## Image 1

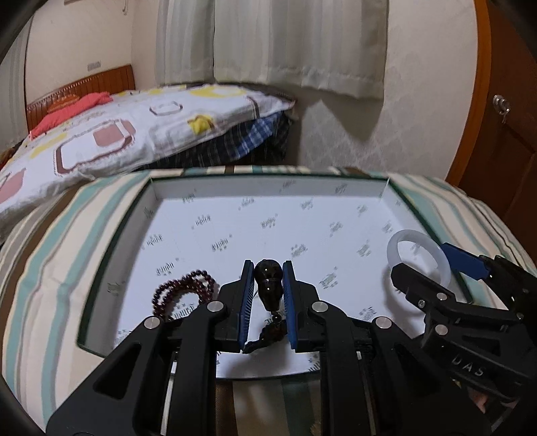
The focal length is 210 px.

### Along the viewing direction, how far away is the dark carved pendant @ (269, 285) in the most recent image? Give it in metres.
approx. 0.108 meters

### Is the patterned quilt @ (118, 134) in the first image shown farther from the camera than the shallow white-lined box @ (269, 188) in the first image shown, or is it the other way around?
the patterned quilt

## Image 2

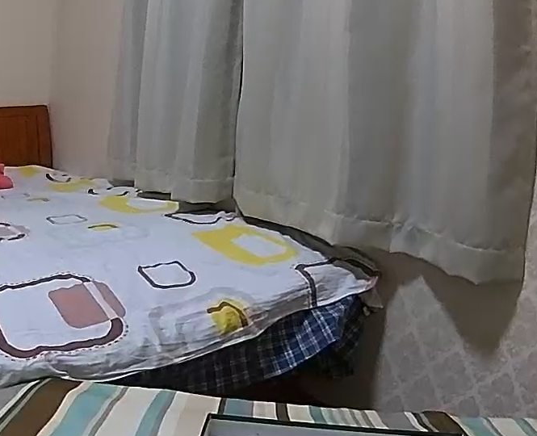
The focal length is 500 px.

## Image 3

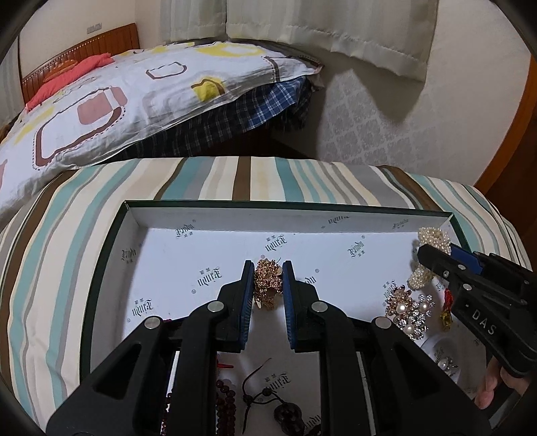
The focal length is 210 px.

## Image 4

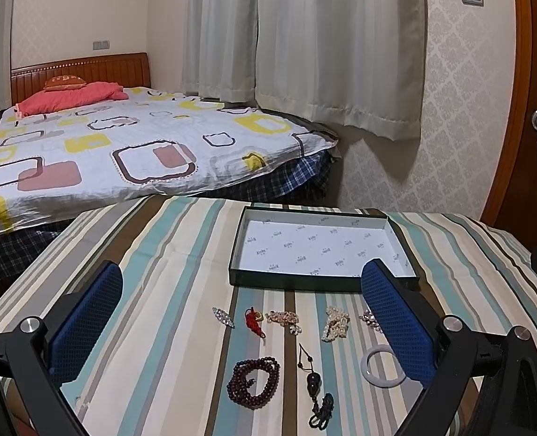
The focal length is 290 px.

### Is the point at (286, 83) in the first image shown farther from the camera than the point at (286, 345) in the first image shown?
yes

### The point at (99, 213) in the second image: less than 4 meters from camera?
yes

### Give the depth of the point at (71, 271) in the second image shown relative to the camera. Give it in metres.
approx. 0.964 meters

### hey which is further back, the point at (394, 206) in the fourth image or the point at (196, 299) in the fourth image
the point at (394, 206) in the fourth image

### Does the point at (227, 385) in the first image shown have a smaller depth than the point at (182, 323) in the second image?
yes

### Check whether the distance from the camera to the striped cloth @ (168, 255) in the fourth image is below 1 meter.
yes

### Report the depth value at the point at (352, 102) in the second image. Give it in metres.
approx. 1.130 meters

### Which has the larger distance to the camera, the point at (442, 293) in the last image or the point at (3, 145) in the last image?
the point at (3, 145) in the last image

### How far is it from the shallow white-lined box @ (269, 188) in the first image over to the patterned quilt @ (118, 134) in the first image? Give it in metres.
approx. 0.503 meters

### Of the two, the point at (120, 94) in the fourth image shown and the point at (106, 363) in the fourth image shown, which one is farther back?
the point at (120, 94) in the fourth image shown

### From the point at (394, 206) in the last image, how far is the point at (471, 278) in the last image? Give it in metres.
approx. 0.713 meters

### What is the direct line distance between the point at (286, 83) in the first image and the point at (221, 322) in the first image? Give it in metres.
approx. 0.868 meters

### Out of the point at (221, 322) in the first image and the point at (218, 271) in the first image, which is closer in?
the point at (221, 322) in the first image

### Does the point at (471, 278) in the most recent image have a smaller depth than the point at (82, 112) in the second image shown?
yes

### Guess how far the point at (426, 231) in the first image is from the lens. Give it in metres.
approx. 0.190 meters

